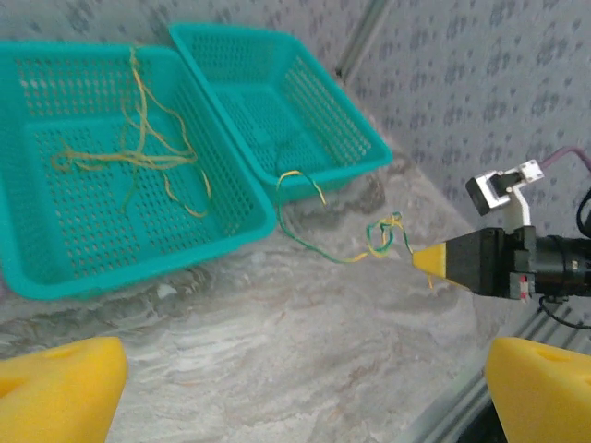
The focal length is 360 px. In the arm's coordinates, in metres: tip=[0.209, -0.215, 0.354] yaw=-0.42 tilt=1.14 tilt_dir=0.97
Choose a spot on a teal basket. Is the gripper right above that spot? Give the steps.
Teal basket: pixel (72, 244)
Going straight down, the gripper lands: below the image
Gap right in the image: about -0.168 m
Gap up in the image: about 0.212 m
Image right, in the arm's axes = (cos(yaw), sin(yaw)) = (cos(-0.42), sin(-0.42)) = (0.913, -0.408)
Image up, in the arm's axes = (-sin(yaw), cos(yaw)) = (0.408, 0.913)
Move = gap right * image right + gap up * image up = -0.168 * (0.913, -0.408) + 0.212 * (0.408, 0.913) = (-0.067, 0.262) m
Target = tip + move = (0.209, -0.215) + (-0.067, 0.262) = (0.142, 0.047) m
Distance to move = sqrt((-0.067)^2 + 0.262^2) = 0.270 m
Lined up (within 0.02 m)? 0.270 >= 0.02, so no
